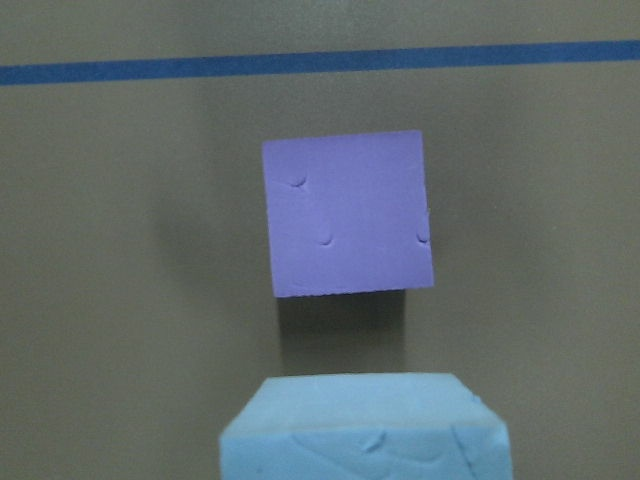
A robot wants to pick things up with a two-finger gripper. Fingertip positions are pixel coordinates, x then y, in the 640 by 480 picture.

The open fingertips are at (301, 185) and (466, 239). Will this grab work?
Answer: No

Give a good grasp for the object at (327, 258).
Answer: [[250, 223], [438, 207]]

